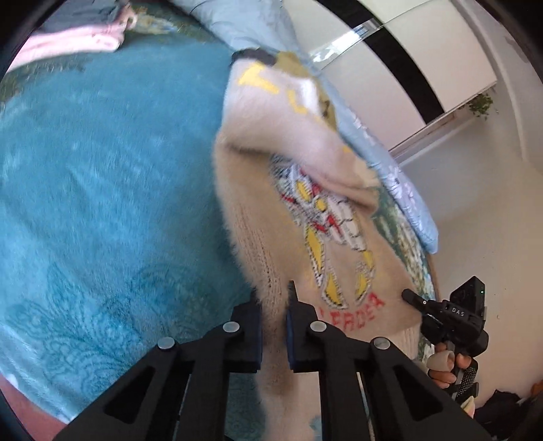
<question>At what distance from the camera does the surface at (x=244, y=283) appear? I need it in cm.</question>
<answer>16.4 centimeters</answer>
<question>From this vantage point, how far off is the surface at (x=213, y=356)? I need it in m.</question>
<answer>0.060 meters</answer>
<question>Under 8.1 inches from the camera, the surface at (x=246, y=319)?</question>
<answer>yes</answer>
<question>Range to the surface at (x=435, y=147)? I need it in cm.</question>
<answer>269.0 centimeters</answer>
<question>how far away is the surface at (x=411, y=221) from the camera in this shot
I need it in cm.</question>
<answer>83.4 centimeters</answer>
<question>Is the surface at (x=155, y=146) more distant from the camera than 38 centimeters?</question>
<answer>no</answer>
